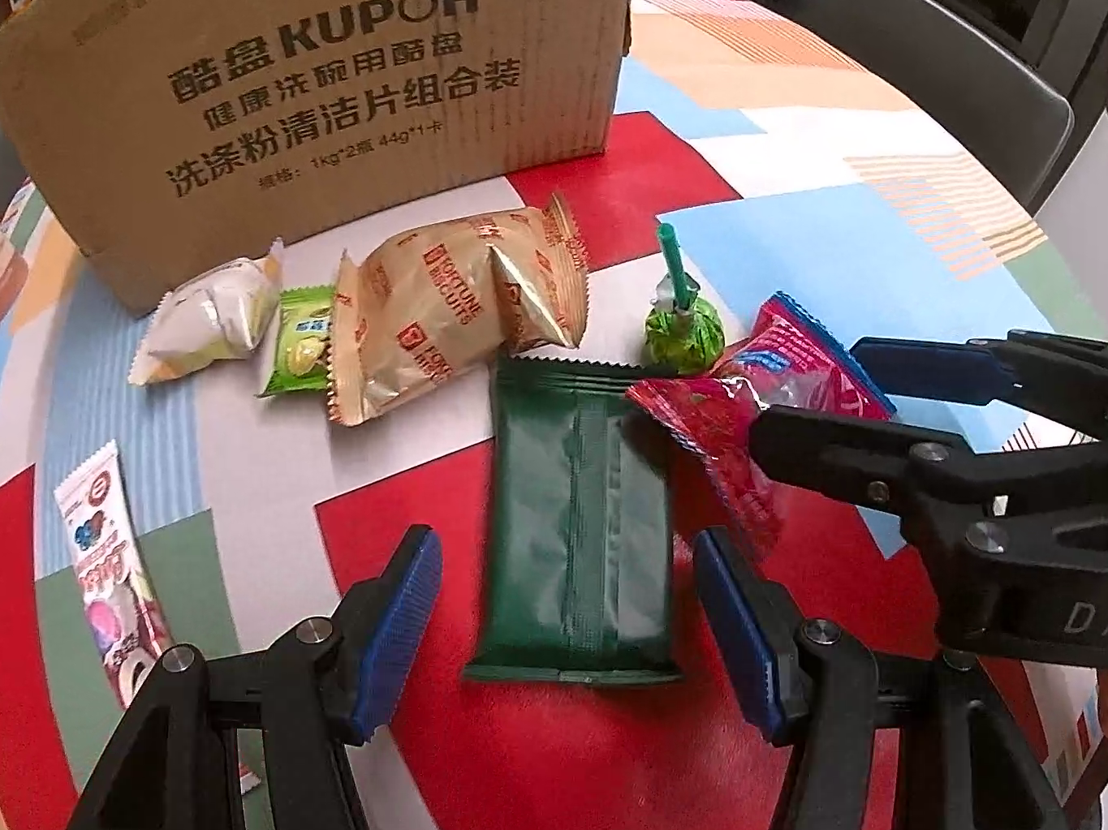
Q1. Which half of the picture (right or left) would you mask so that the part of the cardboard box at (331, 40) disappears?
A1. left

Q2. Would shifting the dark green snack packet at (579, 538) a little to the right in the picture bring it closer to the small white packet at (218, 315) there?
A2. no

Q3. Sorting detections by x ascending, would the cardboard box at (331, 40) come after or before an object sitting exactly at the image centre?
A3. before

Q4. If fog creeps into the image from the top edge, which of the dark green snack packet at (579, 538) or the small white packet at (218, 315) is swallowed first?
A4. the small white packet

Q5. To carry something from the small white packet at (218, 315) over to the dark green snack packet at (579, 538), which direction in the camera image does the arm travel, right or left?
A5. right

